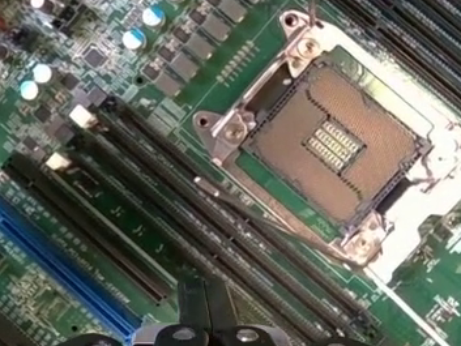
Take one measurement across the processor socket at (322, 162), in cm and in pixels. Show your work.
Physical span ≈ 8.1 cm
Opposite edges: (274, 217), (402, 72)
Apparent span = sqrt((402 - 274)^2 + (217 - 72)^2) = 193 px
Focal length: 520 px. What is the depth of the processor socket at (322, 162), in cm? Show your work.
Distance from the camera = focal length * physical span / apparent span = 520 * 8.1 / 193 = 21.8 cm
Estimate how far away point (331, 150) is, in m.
0.217
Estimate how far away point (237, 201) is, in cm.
22.0
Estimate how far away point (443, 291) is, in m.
0.213
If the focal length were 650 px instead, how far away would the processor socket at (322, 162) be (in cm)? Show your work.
Distance from the camera = focal length * physical span / apparent span = 650 * 8.1 / 193 = 27.3 cm
